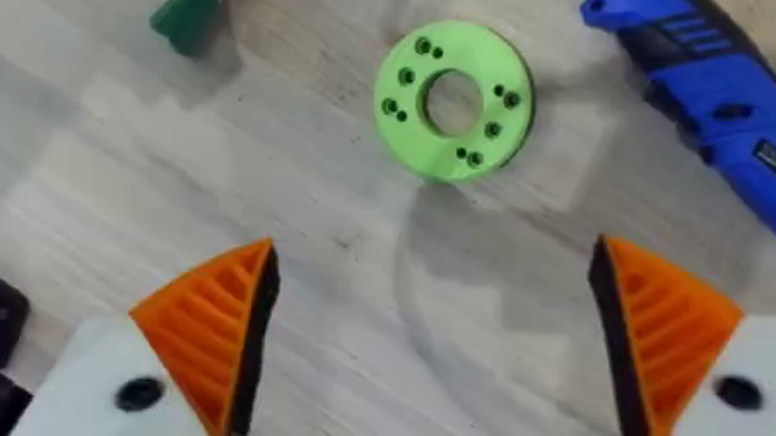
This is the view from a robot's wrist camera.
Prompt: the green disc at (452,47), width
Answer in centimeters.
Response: Best guess: 8.8 cm.

